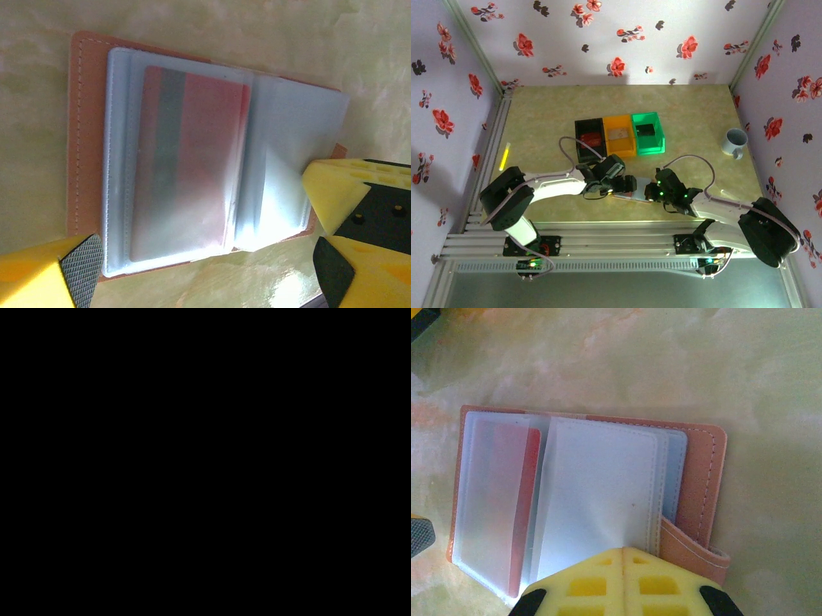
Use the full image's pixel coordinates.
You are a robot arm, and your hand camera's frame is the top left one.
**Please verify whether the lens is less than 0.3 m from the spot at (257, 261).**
Yes

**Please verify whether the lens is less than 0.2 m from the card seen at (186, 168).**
Yes

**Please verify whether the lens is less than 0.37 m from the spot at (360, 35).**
Yes

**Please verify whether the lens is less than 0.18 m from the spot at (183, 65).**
Yes

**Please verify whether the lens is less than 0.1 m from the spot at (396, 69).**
No

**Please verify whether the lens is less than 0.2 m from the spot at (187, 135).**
Yes

